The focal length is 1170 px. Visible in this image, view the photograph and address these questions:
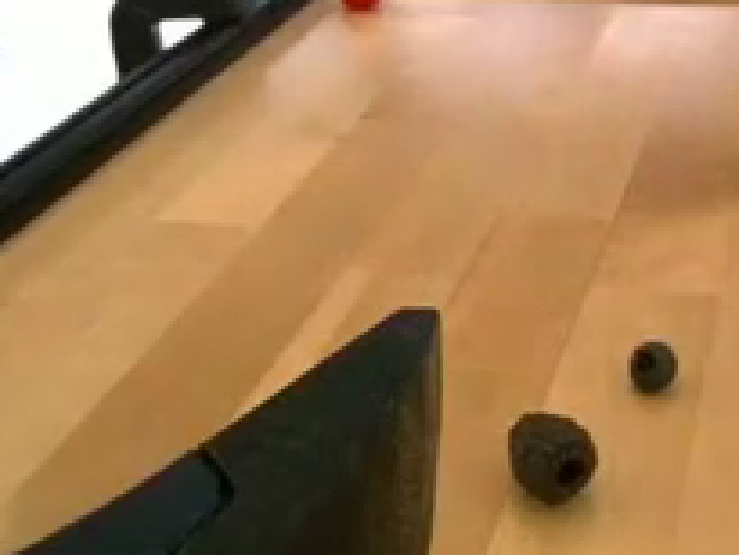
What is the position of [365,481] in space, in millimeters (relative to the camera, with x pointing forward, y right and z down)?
(80, 0, 13)

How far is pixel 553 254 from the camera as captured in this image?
1.532ft

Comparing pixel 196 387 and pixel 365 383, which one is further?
pixel 196 387

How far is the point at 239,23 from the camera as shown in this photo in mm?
712

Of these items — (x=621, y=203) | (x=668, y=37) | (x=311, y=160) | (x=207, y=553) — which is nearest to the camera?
(x=207, y=553)

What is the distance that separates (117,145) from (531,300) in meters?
0.254

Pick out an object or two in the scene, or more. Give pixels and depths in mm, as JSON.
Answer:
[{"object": "dark berry", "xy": [553, 455], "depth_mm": 342}]

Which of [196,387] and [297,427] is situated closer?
[297,427]

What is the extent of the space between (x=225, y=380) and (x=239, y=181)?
0.511ft

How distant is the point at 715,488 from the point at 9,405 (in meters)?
0.238

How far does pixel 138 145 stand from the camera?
603 mm

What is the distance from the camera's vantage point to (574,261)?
0.460m

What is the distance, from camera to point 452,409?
0.390 m

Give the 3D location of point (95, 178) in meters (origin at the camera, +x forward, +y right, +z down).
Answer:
(0.573, -0.127, -0.048)

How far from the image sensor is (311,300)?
458 millimetres

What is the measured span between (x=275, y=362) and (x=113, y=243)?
0.127m

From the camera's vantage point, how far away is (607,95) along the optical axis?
601 mm

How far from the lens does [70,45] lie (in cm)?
343.8
